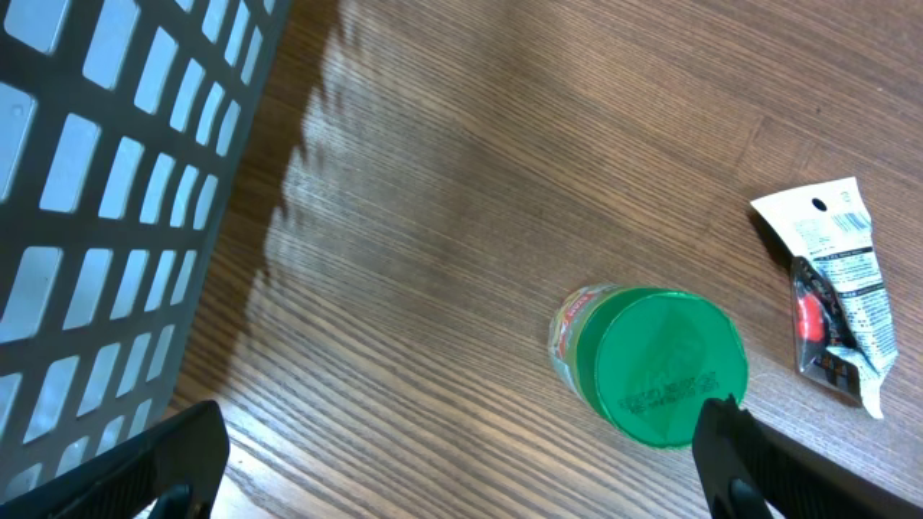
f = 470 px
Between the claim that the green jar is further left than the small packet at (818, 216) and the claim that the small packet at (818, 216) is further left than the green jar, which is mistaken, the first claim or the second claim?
the second claim
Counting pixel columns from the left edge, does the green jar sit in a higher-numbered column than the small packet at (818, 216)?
no
